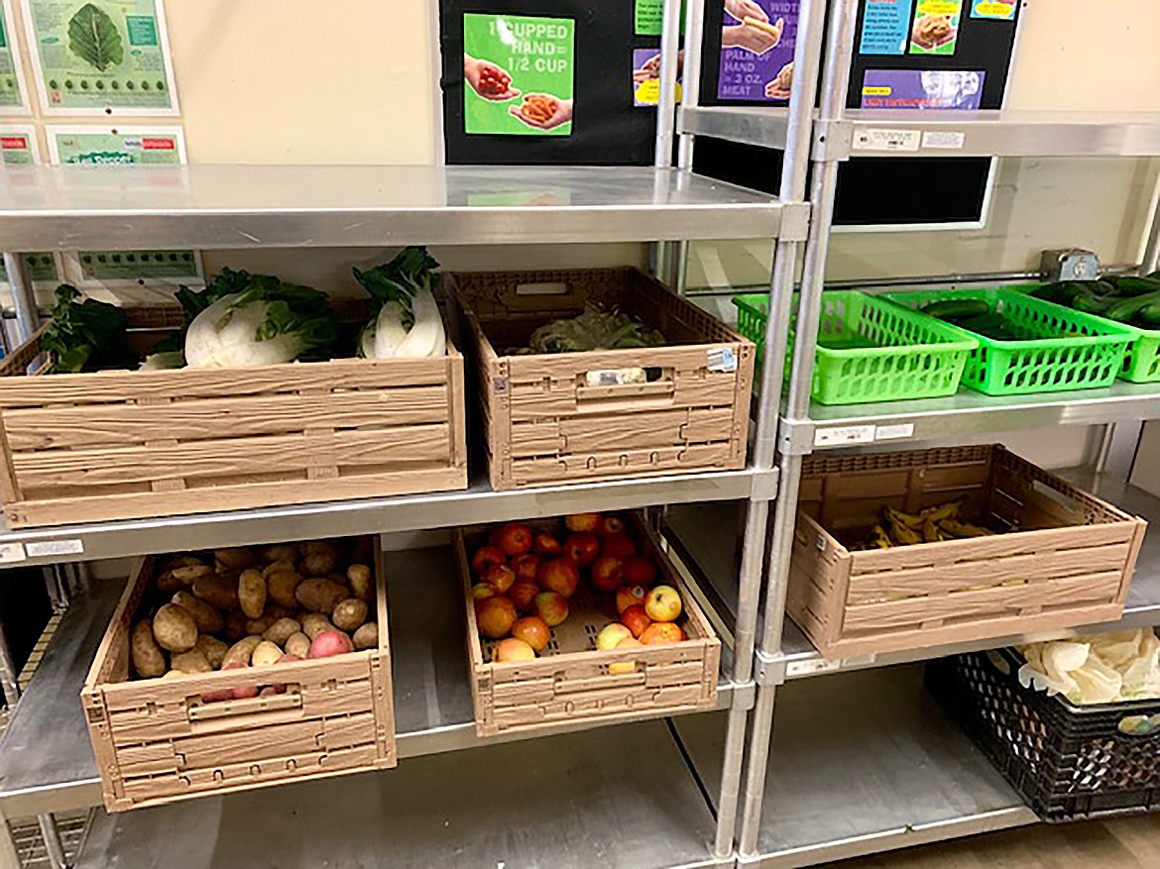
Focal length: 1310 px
The distance of the bunch of bananas near (921,527) from the pile of potatoes near (257,610) is about 1.20 m.
Along the camera's viewing axis, the perforated green tray near (870,348) is 2.07 m out.
Comparing how far the wooden-look folding crate near (951,575) and the bunch of bananas are from the camera, the nearer is the wooden-look folding crate.
The photo places the green plastic basket near (1045,344) at a depth of 2.05 m.
The pile of apples near (552,579) has a depth from the camera of 2.26 m.
